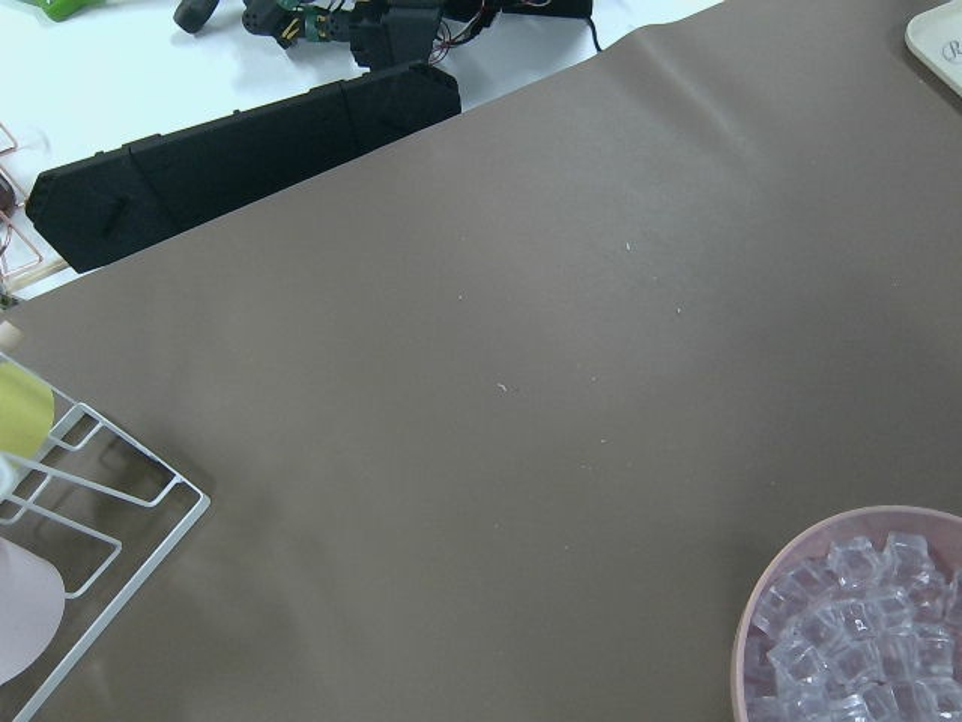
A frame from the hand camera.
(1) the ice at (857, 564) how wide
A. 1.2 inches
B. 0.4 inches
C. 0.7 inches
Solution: A
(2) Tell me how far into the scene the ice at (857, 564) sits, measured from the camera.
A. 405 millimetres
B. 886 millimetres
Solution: A
